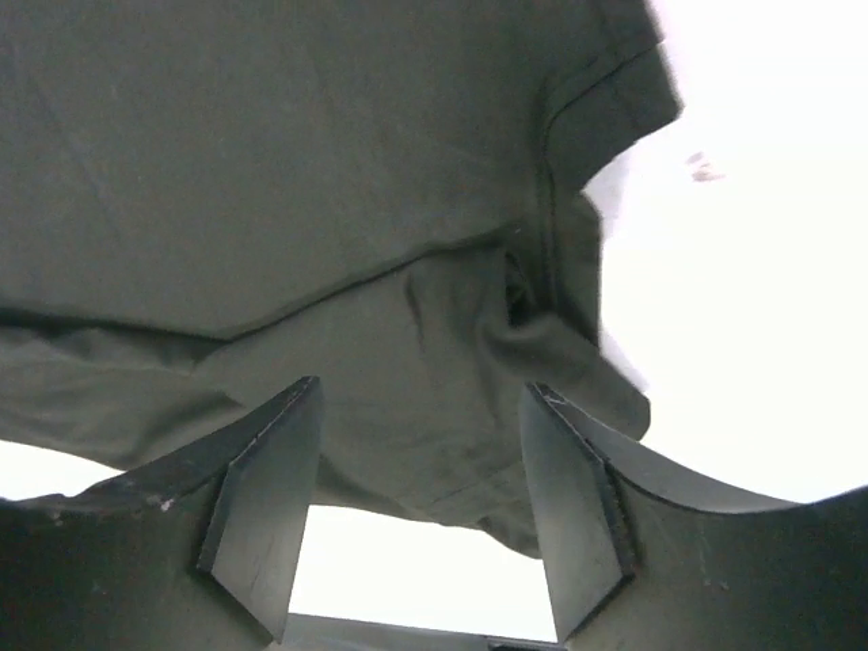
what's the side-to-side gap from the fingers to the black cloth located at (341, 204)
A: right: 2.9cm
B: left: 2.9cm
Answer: B
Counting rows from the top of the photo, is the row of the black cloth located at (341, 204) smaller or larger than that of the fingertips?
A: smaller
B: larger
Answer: A
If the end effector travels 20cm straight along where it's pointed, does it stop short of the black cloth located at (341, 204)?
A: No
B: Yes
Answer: A
